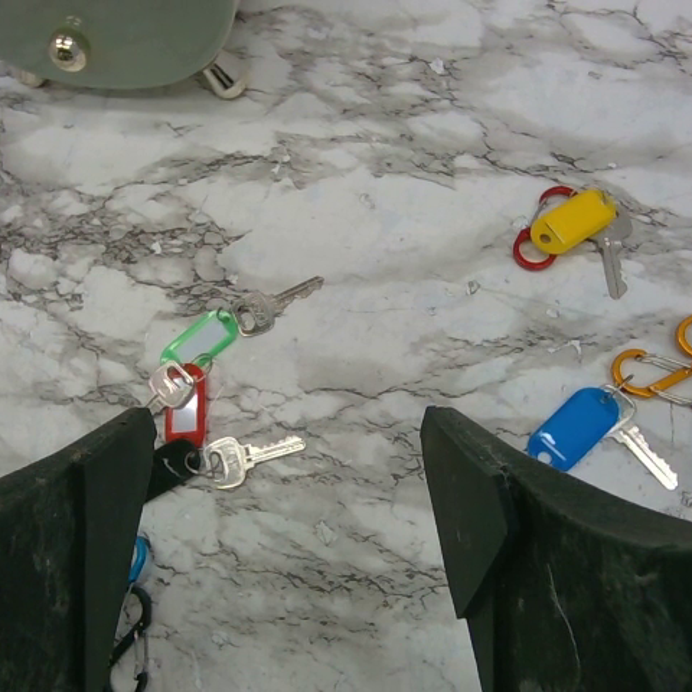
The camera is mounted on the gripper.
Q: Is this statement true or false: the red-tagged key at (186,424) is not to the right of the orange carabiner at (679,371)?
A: true
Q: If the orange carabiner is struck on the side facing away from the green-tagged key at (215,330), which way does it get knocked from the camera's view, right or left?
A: left
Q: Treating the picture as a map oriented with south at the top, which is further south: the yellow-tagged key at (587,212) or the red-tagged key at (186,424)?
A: the yellow-tagged key
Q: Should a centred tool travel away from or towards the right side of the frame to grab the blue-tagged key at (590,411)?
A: towards
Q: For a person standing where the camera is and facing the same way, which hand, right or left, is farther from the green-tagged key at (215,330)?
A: right
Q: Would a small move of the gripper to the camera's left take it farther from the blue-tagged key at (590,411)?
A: yes
